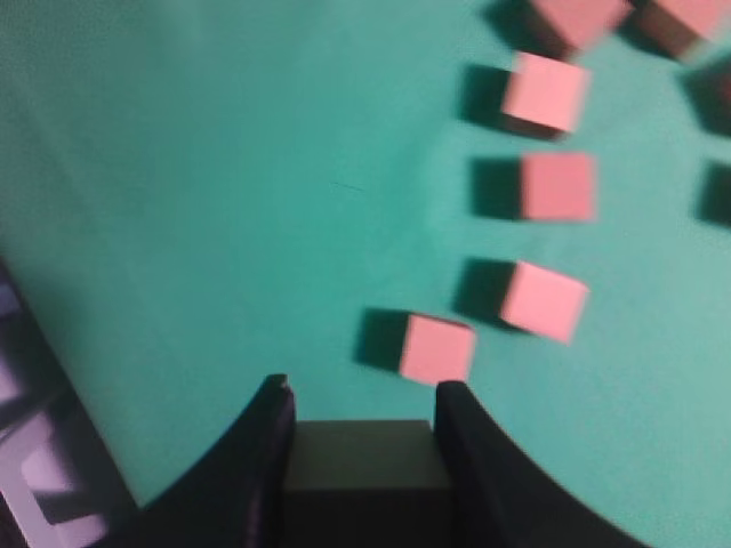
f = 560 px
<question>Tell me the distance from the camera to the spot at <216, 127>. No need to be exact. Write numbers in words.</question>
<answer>Thirty-one centimetres</answer>
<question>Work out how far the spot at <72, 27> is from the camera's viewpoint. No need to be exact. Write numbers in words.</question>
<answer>Thirty-three centimetres</answer>
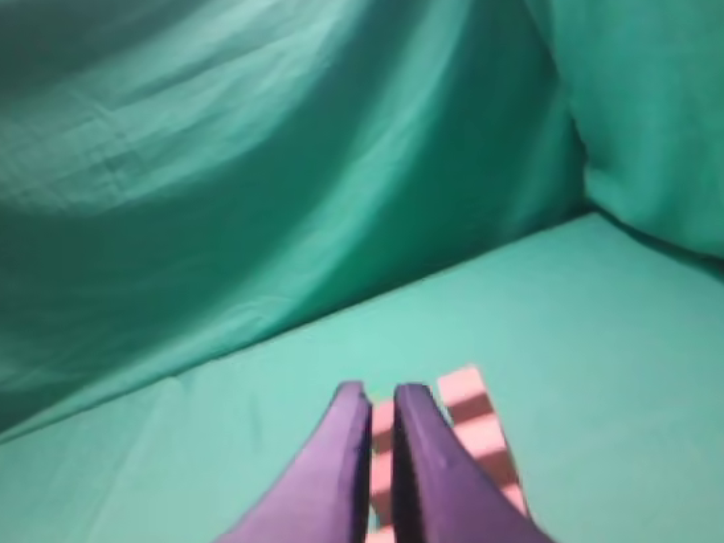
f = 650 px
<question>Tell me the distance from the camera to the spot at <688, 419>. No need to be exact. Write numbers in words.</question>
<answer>Forty-one centimetres</answer>
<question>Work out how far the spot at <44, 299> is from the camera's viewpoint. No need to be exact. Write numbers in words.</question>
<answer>Seventy-seven centimetres</answer>
